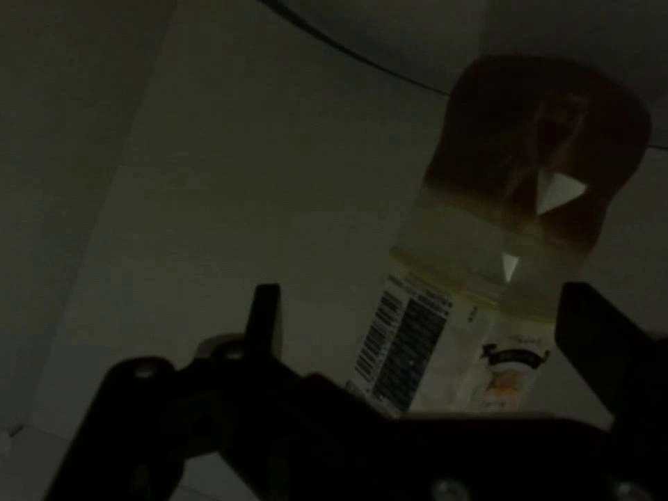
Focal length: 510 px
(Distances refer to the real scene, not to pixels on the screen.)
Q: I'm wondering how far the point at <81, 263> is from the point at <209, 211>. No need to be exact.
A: approx. 10 cm
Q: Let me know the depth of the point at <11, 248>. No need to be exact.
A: approx. 28 cm
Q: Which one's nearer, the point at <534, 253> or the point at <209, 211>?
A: the point at <534, 253>
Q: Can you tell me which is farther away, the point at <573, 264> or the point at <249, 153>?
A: the point at <249, 153>
